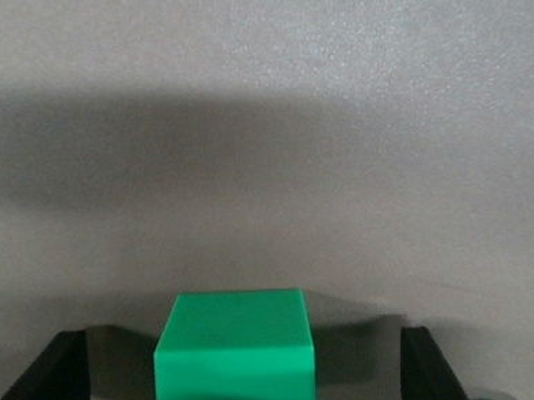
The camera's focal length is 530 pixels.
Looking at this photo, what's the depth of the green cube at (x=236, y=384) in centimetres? 11.1
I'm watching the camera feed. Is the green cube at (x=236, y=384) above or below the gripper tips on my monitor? below
